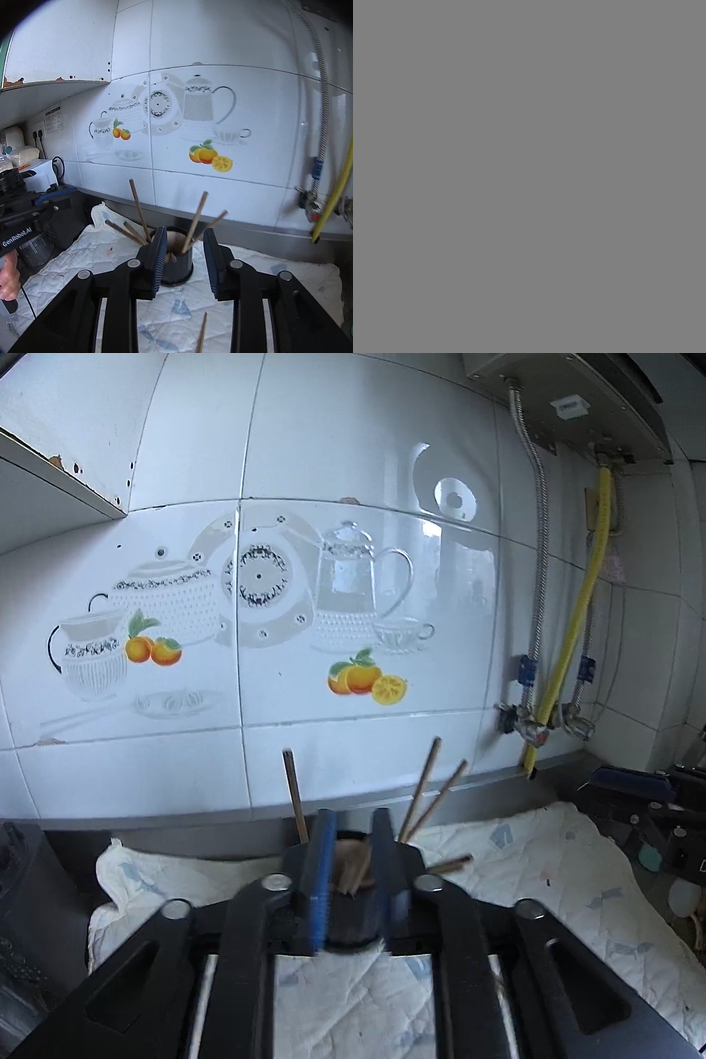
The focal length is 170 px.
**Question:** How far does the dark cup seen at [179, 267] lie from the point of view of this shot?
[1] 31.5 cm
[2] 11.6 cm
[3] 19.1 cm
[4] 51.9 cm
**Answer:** [1] 31.5 cm

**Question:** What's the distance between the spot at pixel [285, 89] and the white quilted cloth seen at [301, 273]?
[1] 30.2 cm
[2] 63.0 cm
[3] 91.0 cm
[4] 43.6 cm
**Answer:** [4] 43.6 cm

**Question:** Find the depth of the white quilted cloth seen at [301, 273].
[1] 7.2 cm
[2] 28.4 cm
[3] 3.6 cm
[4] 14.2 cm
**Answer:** [2] 28.4 cm

